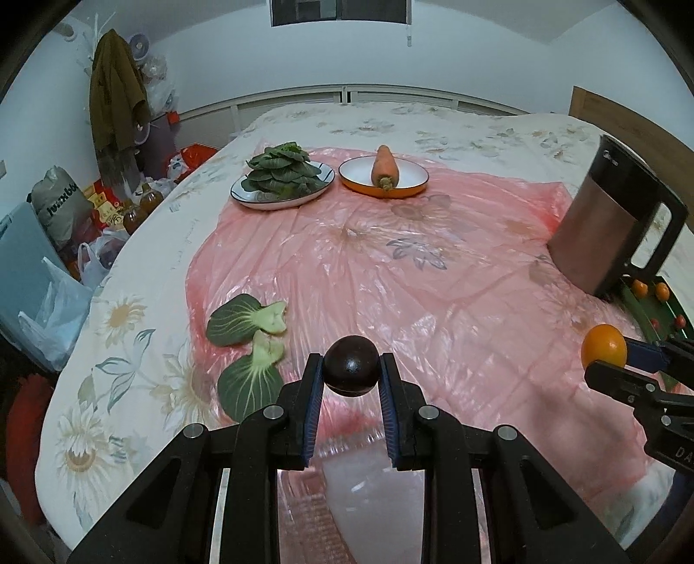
Which lies at a shorter distance from the camera: the spot at 251,449 or the spot at 522,237?
(A) the spot at 251,449
(B) the spot at 522,237
A
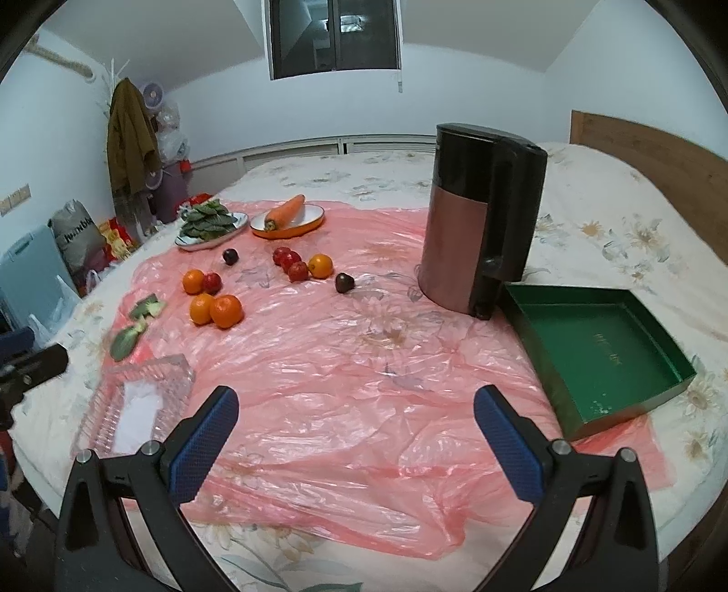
Which lies at a shorter distance from the camera: the spot at 474,280 or the spot at 450,460?
(A) the spot at 474,280
(B) the spot at 450,460
B
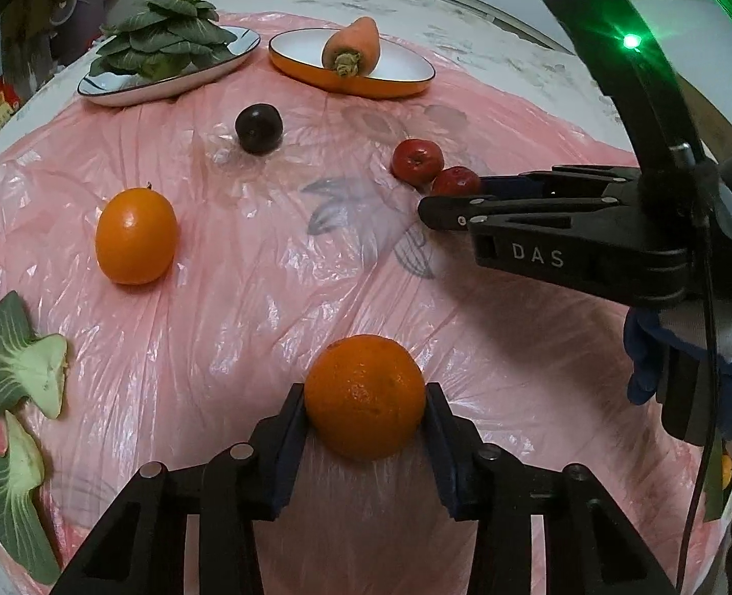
Which lies at a shorter distance from the camera: the spot at 493,76 or the spot at 228,378?
(A) the spot at 493,76
(B) the spot at 228,378
B
